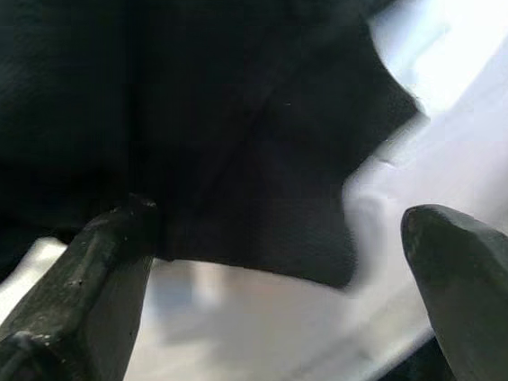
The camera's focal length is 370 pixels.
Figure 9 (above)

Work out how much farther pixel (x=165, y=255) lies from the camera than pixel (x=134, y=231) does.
Approximately 32 mm.
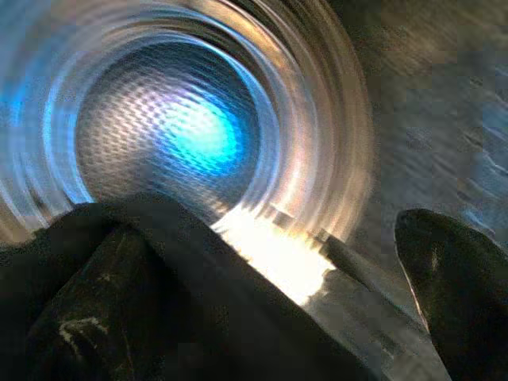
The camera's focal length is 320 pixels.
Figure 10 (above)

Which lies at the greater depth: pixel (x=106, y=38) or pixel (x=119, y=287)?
Pixel (x=106, y=38) is the farther one.
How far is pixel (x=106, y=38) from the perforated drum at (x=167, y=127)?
Roughly 144 mm.
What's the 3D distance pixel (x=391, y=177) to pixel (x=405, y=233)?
I get 393 mm.
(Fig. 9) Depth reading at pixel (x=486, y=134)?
Approximately 178 mm.
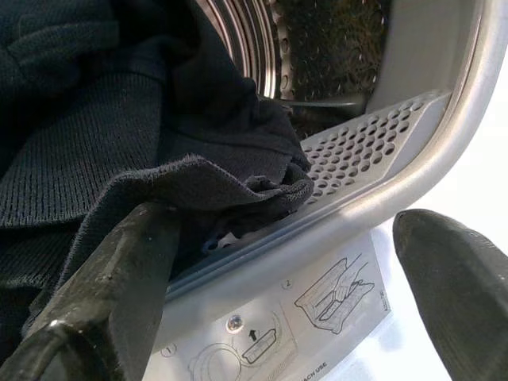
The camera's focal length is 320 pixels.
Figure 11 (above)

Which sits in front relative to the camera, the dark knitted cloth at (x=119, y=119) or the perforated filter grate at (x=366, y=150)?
The closer one is the dark knitted cloth.
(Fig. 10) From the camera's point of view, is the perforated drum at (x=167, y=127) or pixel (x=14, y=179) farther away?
The perforated drum at (x=167, y=127) is further away.
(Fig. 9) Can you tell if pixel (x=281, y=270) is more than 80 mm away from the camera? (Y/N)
Y
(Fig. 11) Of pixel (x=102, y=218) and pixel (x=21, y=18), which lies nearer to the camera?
Pixel (x=102, y=218) is closer.
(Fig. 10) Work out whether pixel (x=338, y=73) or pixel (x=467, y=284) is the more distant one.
Pixel (x=338, y=73) is deeper.
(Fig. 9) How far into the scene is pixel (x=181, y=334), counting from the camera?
154 mm from the camera.
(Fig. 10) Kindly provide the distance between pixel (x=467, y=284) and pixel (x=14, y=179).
About 503 mm, straight-line.
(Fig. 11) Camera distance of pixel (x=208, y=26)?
Roughly 137 mm.
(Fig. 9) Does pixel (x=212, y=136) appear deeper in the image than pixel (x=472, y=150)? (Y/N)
N
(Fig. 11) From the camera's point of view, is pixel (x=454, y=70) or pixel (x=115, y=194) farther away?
It's pixel (x=454, y=70).
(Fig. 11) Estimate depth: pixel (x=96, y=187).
It's 101 mm away.
